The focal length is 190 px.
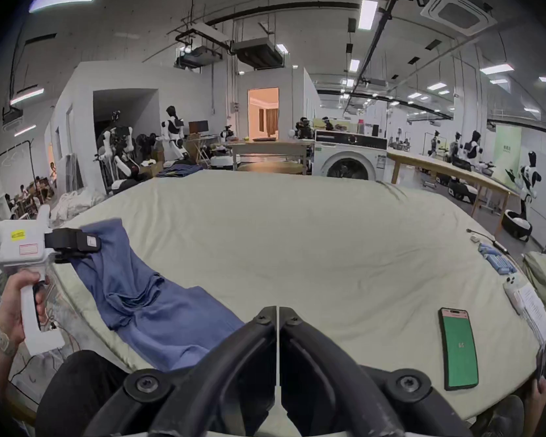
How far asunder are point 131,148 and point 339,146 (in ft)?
10.72

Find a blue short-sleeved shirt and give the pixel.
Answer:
(152, 301)

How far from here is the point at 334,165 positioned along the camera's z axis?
1.42 metres

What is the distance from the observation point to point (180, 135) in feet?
11.37

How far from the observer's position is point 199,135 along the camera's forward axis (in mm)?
4862

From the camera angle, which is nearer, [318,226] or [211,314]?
[211,314]

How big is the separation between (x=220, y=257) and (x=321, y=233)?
0.863 ft

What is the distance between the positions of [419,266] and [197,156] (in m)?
4.93

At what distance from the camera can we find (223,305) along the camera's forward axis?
0.28m

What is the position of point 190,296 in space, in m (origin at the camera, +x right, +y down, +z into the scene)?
(-0.137, 0.127, 0.271)

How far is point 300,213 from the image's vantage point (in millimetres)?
591

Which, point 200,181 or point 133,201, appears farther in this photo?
point 200,181

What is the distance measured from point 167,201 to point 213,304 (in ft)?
1.98

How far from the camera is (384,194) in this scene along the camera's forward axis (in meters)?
0.78

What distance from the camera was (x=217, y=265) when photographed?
1.218 feet

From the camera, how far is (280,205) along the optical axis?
2.154ft

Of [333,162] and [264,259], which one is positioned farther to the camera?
[333,162]

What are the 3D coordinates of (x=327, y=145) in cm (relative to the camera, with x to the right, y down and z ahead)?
(41.9, -57.3, 134.3)

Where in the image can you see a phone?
(458, 346)
